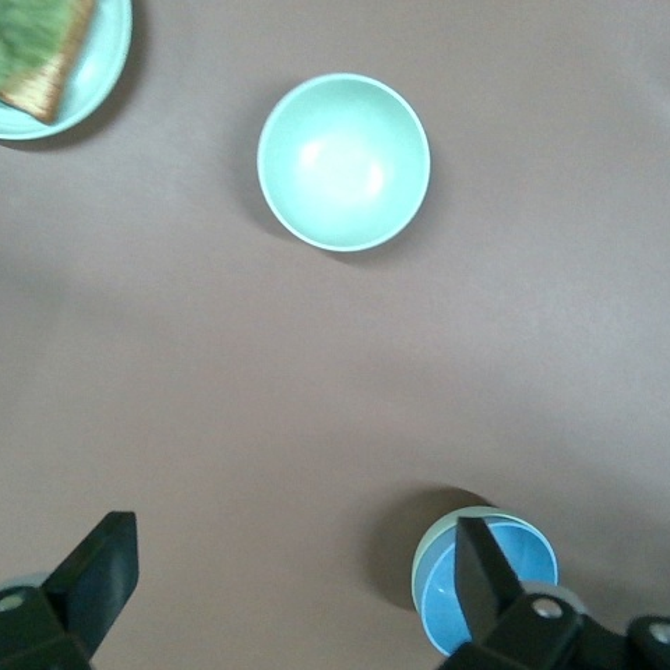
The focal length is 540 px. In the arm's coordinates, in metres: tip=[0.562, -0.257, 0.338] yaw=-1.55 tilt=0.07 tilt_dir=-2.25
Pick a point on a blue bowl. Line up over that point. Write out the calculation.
Blue bowl: pixel (440, 605)
Going straight down, the gripper lands at: (300, 359)
Gap right in the image ~ 0.126 m
Gap up in the image ~ -0.234 m
Image right, in the arm's axes = (cos(yaw), sin(yaw)) = (cos(-1.55), sin(-1.55)) = (0.021, -1.000)
Image up, in the arm's axes = (-sin(yaw), cos(yaw)) = (1.000, 0.021)
Move = gap right * image right + gap up * image up = 0.126 * (0.021, -1.000) + (-0.234) * (1.000, 0.021) = (-0.231, -0.131) m
New position = tip + move = (0.562, -0.257) + (-0.231, -0.131) = (0.331, -0.388) m
Length of the move = sqrt((-0.231)**2 + (-0.131)**2) = 0.266 m
Lined up to begin with (within 0.02 m)? 0.266 >= 0.02, so no
